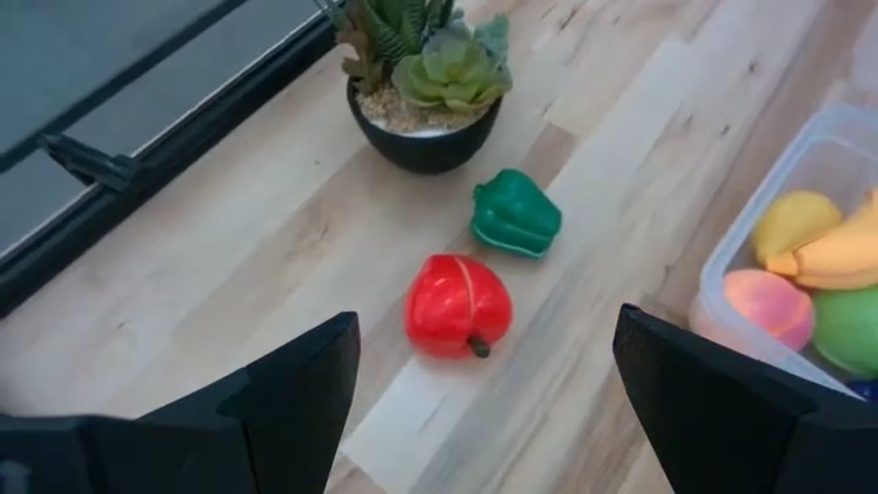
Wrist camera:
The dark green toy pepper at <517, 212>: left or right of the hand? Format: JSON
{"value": "right"}

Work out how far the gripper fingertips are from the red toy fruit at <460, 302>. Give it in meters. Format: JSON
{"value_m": 0.119}

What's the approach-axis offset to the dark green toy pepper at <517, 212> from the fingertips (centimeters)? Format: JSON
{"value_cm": 16.0}

